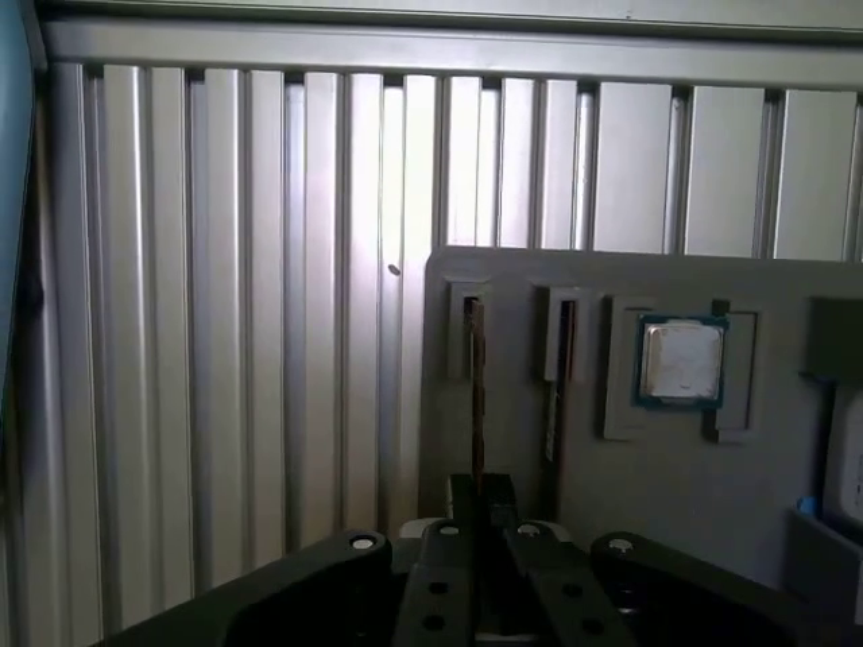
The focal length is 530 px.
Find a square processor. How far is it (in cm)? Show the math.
Pixel: (678, 374)
Edges: (677, 406), (684, 317)
Size in pixels = √((684 - 677)² + (406 - 317)²) = 89 px
Physical size ≈ 3.6 cm
Depth = focal length × physical size / size in pixels = 530 × 3.6 / 89 = 21.4 cm
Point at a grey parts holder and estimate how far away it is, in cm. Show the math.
Pixel: (708, 481)
Edges: (423, 407), (818, 424)
Size in pixels = √((818 - 423)² + (424 - 407)²) = 395 px
Physical size ≈ 16.8 cm
Depth = focal length × physical size / size in pixels = 530 × 16.8 / 395 = 22.5 cm
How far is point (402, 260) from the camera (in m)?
0.22
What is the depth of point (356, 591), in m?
0.10
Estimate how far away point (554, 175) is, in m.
0.22
